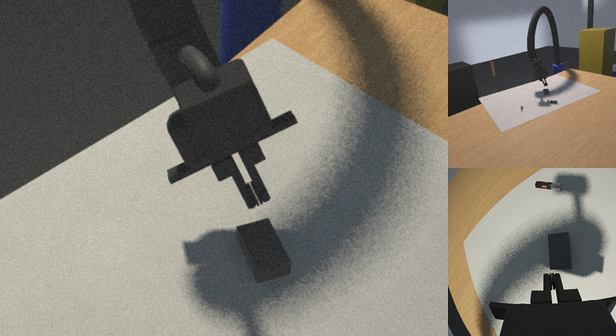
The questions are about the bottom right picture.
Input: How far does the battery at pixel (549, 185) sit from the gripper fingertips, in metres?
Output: 0.151
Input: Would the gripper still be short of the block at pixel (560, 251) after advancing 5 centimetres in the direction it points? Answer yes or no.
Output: No
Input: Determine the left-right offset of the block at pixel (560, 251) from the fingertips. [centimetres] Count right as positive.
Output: +1.3
